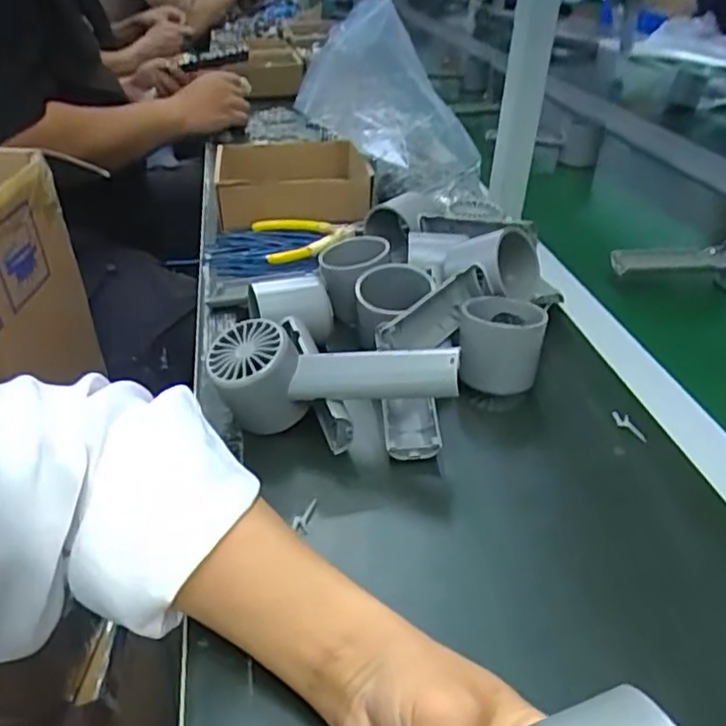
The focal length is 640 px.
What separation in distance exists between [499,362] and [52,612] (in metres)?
0.300

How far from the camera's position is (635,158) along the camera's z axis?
0.883m

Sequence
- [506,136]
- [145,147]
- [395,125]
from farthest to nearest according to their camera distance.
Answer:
1. [145,147]
2. [395,125]
3. [506,136]

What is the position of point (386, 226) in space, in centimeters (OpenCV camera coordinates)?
(2.2, -12.6, 58.8)

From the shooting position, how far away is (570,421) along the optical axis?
418 millimetres

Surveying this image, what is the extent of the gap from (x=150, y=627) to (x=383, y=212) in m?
0.404

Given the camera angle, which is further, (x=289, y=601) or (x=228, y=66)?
(x=228, y=66)

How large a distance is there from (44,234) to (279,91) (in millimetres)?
628

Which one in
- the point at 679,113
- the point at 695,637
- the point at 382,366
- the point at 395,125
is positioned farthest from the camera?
the point at 679,113

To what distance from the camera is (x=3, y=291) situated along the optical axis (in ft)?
1.449

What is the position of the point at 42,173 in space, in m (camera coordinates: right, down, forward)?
(-0.250, -0.148, 0.501)

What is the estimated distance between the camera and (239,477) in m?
0.322

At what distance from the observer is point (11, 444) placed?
0.843ft

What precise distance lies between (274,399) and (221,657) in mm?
153

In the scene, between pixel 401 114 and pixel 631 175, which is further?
pixel 631 175

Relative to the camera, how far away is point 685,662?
30.2cm

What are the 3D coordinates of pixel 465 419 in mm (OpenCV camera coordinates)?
(70, 38, 438)

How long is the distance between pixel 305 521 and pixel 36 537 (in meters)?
0.138

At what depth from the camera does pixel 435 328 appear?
45.5cm

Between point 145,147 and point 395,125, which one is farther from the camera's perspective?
point 145,147

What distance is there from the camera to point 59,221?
524mm

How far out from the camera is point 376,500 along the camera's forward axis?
0.376 meters

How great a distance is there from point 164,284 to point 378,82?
39.4 cm
